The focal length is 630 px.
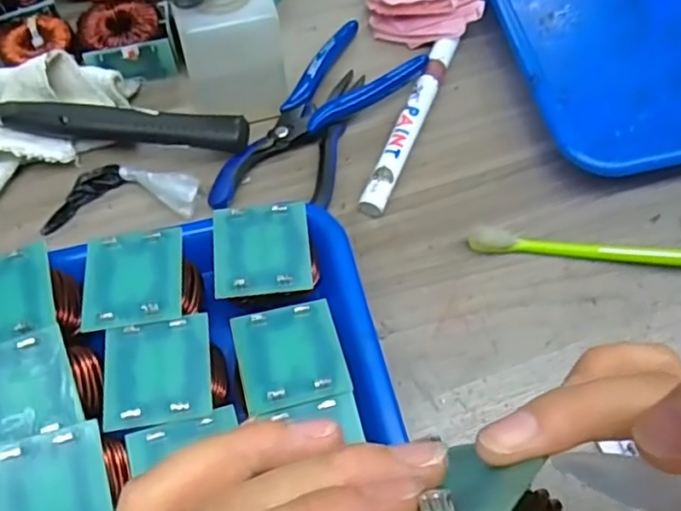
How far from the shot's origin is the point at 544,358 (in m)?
0.33

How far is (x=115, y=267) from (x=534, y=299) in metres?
0.22

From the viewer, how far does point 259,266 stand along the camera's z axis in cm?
29.6

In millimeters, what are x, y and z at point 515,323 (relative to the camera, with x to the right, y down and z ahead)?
(94, 37, 337)

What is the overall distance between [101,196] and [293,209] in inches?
5.06

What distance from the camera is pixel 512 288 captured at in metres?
0.35

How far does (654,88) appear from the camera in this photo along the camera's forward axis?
416 mm

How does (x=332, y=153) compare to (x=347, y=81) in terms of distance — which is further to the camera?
(x=347, y=81)

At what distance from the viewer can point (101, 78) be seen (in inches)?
14.47

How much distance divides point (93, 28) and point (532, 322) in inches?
12.43

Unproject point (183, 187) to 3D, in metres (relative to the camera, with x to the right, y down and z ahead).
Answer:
(-0.087, -0.038, 0.352)

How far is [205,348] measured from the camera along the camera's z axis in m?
0.28

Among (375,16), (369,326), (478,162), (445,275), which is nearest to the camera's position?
(369,326)

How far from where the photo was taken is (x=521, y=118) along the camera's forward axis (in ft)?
1.31

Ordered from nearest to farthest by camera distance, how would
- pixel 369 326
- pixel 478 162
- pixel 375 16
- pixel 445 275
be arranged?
pixel 369 326 < pixel 445 275 < pixel 478 162 < pixel 375 16

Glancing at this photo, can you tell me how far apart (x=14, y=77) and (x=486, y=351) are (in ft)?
1.00

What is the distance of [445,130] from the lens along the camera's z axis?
0.39 meters

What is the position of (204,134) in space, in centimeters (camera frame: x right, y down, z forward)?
(-7.6, -6.7, 35.2)

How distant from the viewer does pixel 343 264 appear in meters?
0.32

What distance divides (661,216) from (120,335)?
12.04 inches

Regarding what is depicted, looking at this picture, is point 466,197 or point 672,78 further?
point 672,78

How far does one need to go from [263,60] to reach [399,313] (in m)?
0.16
